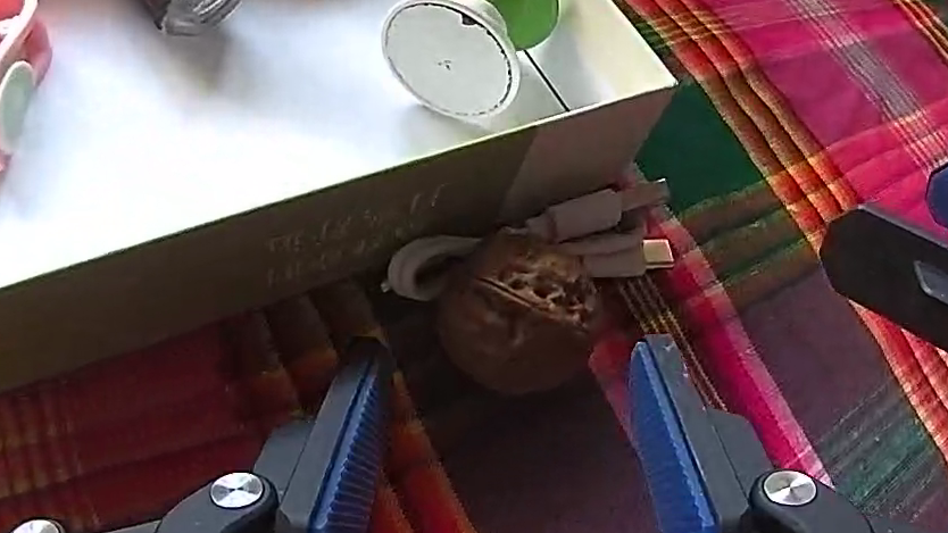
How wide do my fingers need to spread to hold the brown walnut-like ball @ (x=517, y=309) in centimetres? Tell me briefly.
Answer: Around 2.8 cm across.
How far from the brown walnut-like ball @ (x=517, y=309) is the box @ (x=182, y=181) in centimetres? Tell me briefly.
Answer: About 7.8 cm apart.
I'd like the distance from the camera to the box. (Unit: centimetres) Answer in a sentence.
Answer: I'd say 13.9 cm.
